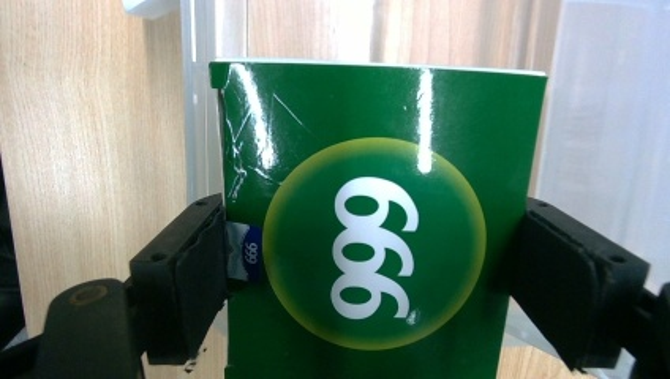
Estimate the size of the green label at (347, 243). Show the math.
Real size ≈ 5.3 cm
Edge pixels: (264, 243), (484, 243)
Size in the image = 484 - 264 = 220 px
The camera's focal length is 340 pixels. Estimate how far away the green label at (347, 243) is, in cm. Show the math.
Depth = focal length · real size / size in the image = 340 · 5.3 / 220 = 8.2 cm
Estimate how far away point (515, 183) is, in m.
0.081
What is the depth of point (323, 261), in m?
0.083
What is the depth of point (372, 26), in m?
0.205
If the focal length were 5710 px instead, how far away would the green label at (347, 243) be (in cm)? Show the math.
Depth = focal length · real size / size in the image = 5710 · 5.3 / 220 = 137.6 cm
